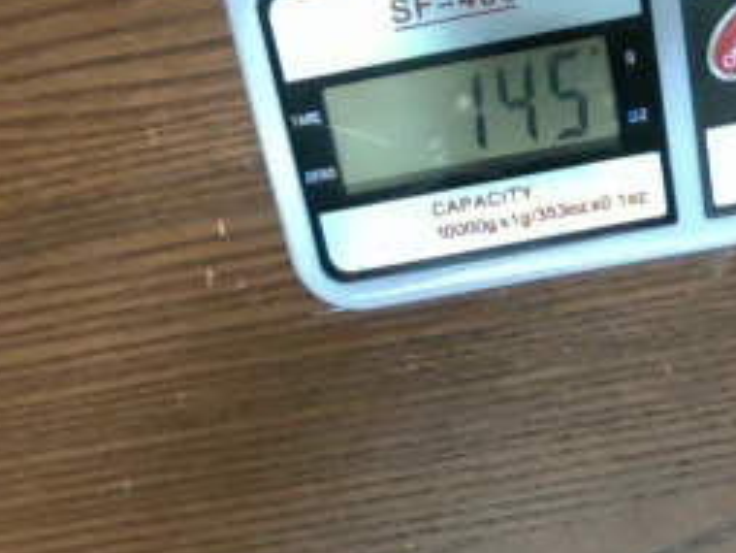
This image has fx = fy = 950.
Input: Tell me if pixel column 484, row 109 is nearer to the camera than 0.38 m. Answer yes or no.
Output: yes
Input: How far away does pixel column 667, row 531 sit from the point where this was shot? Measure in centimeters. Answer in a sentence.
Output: The distance between the lens and pixel column 667, row 531 is 20.0 cm.
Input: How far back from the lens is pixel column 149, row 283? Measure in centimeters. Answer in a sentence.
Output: The distance between the lens and pixel column 149, row 283 is 20.7 cm.
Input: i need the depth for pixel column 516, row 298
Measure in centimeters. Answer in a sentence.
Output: Along the camera's viewing axis, pixel column 516, row 298 is 19.7 cm out.
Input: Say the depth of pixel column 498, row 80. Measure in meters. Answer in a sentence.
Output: The range from the camera to pixel column 498, row 80 is 0.172 m.
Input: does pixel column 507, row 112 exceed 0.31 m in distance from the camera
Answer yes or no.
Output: no
